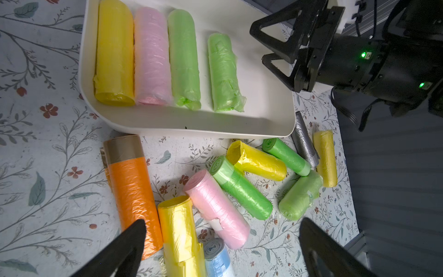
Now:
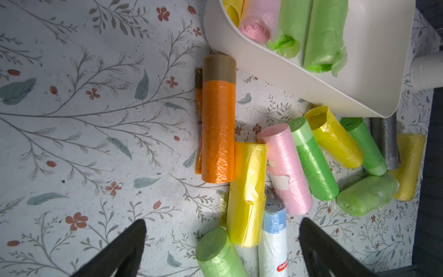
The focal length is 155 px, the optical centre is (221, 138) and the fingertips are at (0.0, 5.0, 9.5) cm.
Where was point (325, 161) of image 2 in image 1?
[254, 185]
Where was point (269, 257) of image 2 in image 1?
out of view
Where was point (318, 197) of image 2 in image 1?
[258, 218]
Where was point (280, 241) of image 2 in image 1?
out of view
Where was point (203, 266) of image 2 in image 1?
out of view
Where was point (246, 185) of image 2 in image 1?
[175, 248]
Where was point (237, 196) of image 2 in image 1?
[170, 260]
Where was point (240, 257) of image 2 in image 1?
out of view
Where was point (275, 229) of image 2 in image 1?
[218, 273]
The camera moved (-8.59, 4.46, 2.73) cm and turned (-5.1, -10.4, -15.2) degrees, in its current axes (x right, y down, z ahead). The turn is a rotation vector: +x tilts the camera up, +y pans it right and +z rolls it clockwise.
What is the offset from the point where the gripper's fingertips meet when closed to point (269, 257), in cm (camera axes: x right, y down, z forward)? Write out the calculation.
Match in image 1: out of view, so can't triangulate
Depth by eye ≈ 23.3 cm
Right of the camera ≈ 7.2 cm
Down from the camera ≈ 16.7 cm
From the fingertips = (right, down, depth) − fingertips = (7.2, 16.7, 23.3) − (0.0, 5.0, 9.5) = (7.2, 11.7, 13.8) cm
Between the fingers? no
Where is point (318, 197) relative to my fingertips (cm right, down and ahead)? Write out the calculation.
Match in image 1: (258, 218)
Lens distortion: small
Without the rotation = (258, 218) rotated by (5.1, 10.4, 15.2) degrees = (265, 215)
Parallax in x = 265 − 318 = -53 px
Pixels from centre = 265 − 221 = 44 px
Depth = (focal length × move right − pixels from centre × move ahead) ÷ parallax = (155 × (-8.59) − 44 × 2.73) ÷ (-53) = (-1331.45 − 120.12) ÷ (-53) = -1451.57 ÷ (-53) = 27.4 cm
Right of the camera ≈ 17.2 cm
Down from the camera ≈ 9.8 cm
From the fingertips = (right, down, depth) − fingertips = (17.2, 9.8, 27.4) − (0.0, 5.0, 9.5) = (17.2, 4.8, 17.9) cm
Between the fingers? no
